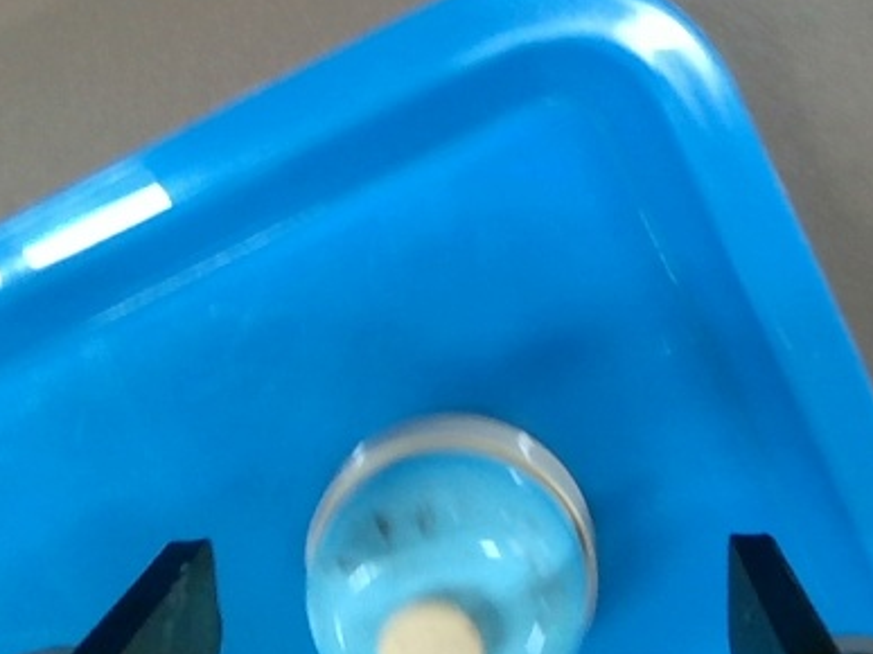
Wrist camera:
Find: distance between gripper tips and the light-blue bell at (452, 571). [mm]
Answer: 8 millimeters
